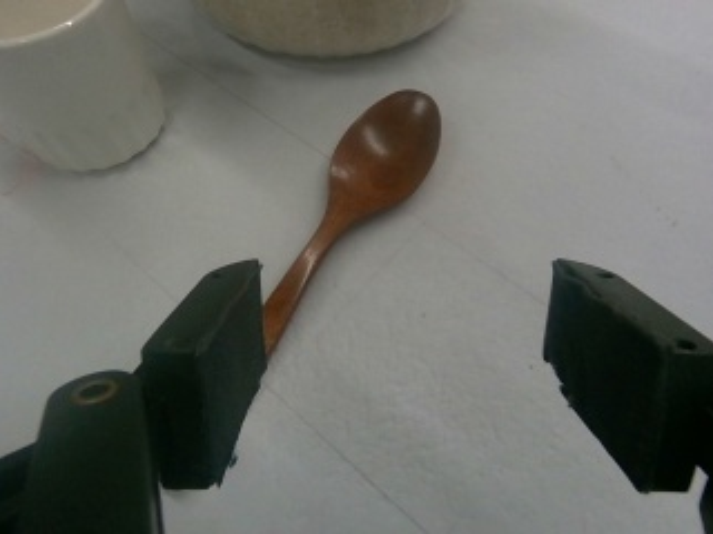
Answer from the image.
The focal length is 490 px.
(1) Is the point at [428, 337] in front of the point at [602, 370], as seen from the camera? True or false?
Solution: False.
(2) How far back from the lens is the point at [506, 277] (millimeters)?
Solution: 194 mm.
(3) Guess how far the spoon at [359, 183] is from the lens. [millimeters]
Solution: 204 mm.
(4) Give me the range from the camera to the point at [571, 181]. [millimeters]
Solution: 218 mm.
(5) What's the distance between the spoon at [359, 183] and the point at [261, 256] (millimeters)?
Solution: 51 mm.
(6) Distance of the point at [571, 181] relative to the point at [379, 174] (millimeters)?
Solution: 89 mm.
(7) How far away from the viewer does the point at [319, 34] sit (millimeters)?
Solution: 223 mm.
